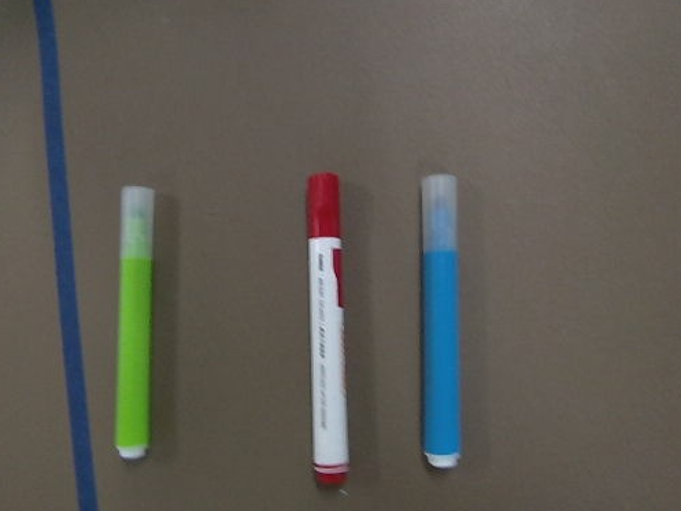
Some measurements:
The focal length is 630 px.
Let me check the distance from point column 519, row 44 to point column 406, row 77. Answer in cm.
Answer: roughly 5.5 cm
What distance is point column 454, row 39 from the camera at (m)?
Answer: roughly 0.308 m
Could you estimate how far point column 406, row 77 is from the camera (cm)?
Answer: roughly 30.9 cm
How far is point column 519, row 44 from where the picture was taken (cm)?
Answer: roughly 30.4 cm
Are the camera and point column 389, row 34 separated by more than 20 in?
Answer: nope
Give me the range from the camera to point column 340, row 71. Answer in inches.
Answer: roughly 12.3 in
